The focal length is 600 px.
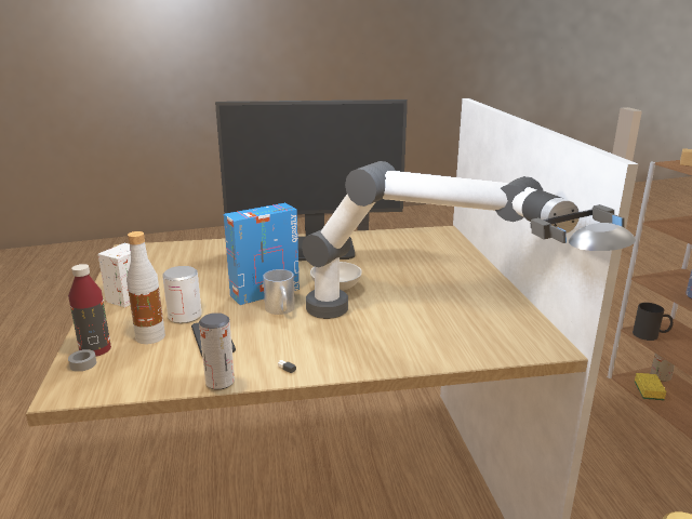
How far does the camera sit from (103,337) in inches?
46.82

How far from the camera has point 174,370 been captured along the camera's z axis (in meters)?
1.146

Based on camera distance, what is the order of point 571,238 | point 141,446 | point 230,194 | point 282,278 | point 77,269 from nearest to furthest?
point 571,238 → point 77,269 → point 282,278 → point 230,194 → point 141,446

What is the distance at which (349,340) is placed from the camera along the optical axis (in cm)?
125.2

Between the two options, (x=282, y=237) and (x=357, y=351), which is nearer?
(x=357, y=351)

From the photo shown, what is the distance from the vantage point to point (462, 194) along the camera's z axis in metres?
1.169

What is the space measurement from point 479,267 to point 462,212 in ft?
0.934

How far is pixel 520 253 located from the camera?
4.767 feet

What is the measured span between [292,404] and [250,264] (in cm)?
90.9

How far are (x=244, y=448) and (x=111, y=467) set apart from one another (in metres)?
0.404

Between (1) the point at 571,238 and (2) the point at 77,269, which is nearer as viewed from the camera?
(1) the point at 571,238

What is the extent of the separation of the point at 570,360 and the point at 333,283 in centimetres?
51.3

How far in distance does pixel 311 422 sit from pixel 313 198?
2.684 ft

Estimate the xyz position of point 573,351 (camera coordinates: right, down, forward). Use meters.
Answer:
(0.460, 0.187, 1.210)

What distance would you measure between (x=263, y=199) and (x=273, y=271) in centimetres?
33.7

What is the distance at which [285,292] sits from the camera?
1.310 m

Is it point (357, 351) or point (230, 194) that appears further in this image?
point (230, 194)

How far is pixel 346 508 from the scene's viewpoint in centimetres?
168.8

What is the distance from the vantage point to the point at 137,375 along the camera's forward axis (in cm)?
112.9

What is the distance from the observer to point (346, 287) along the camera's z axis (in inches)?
56.57

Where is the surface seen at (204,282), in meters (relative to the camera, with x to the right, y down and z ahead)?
(-0.357, 0.059, 1.513)

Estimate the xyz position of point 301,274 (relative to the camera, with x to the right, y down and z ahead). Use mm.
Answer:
(-117, 38, 1563)

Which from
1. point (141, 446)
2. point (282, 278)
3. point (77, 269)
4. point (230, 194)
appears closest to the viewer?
point (77, 269)
